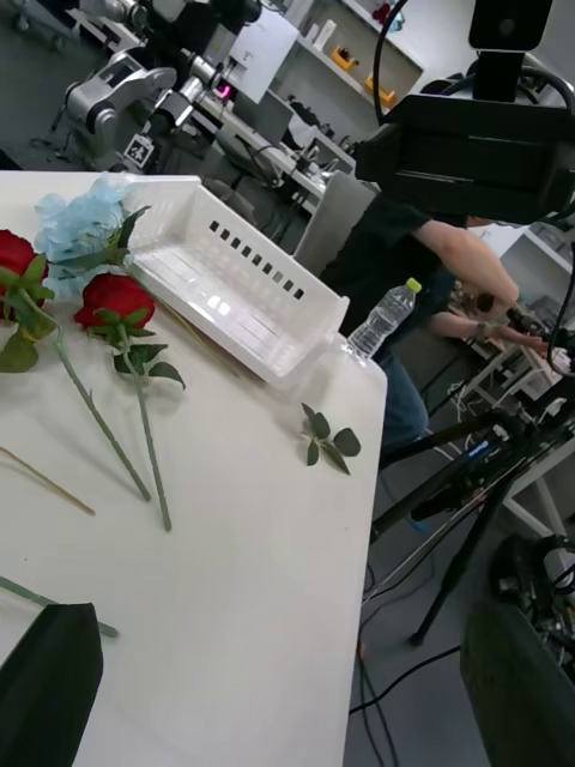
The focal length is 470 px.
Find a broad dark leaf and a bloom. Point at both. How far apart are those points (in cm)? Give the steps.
Broad dark leaf: at (347, 444), depth: about 71.7 cm
Bloom: at (120, 294), depth: about 53.5 cm
Gap in the image plane: about 34.4 cm
Depth gap = 71.7 - 53.5 = 18.2 cm
Total distance = sqrt(gap in the image plane^2 + depth gap^2) = sqrt(34.4^2 + 18.2^2) = 38.9 cm
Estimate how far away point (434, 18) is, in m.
4.464
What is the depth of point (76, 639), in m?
0.096
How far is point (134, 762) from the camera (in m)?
0.285
